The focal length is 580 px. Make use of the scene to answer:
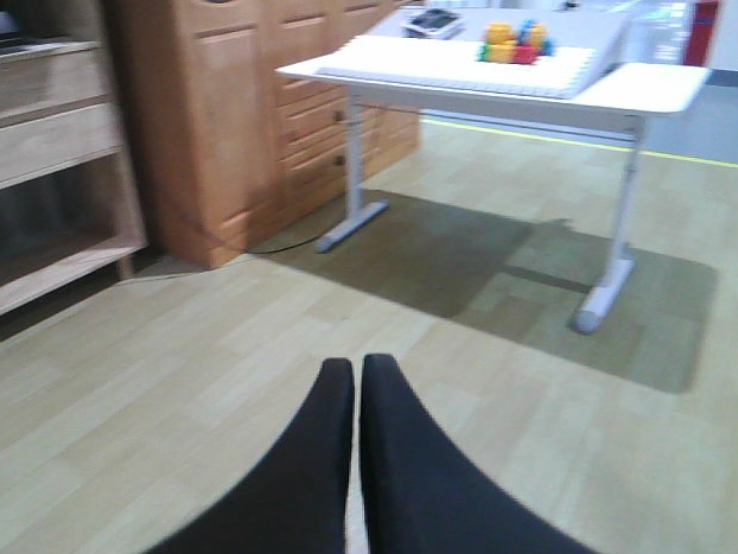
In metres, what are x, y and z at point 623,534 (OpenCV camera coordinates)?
(0.478, 0.484, 1.148)

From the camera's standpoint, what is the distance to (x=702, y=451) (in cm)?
131.5

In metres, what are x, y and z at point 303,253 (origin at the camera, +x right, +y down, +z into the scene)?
(-0.241, -0.087, 2.144)

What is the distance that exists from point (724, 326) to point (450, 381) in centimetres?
83.5

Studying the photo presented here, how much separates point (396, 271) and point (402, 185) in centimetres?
81.7

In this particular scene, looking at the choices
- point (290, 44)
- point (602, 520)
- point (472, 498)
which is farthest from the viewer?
point (290, 44)

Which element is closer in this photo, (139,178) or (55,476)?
(55,476)

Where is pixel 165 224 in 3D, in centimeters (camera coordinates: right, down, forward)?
(-72.3, -18.6, 207.7)

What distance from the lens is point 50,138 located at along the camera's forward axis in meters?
1.584

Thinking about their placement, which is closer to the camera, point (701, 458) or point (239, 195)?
point (701, 458)

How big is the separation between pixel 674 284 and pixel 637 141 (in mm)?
626

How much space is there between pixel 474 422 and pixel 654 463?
1.247 ft

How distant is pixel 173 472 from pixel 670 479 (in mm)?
1046

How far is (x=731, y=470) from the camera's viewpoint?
1268 millimetres

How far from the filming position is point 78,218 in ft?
6.951

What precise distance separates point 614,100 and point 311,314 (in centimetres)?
101.1

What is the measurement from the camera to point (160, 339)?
1709 millimetres

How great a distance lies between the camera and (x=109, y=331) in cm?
175.1

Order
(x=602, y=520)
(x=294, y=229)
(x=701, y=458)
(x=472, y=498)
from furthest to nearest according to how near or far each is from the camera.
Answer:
(x=294, y=229) → (x=701, y=458) → (x=602, y=520) → (x=472, y=498)

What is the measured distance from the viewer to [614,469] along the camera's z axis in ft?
4.194

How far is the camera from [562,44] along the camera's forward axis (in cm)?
164.5

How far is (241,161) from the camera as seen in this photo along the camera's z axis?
79.19 inches

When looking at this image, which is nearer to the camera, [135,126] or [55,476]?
[55,476]
